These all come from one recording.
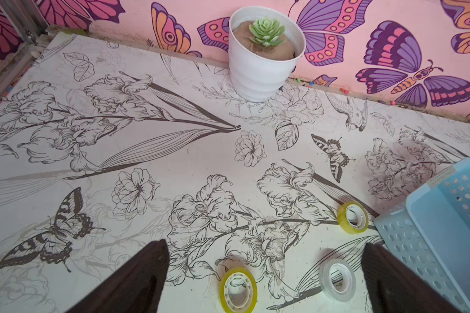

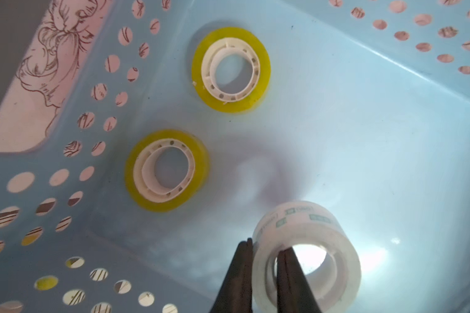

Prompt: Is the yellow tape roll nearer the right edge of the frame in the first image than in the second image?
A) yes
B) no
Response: A

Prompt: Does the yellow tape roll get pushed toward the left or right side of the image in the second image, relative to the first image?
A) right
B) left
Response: B

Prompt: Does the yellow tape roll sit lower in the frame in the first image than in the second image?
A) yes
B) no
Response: A

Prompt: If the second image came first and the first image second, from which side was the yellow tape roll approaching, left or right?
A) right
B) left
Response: B

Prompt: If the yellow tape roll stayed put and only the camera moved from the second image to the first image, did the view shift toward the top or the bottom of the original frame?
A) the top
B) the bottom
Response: A

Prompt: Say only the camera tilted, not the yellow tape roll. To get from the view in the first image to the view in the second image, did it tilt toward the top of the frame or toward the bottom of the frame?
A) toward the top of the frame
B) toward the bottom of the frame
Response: B

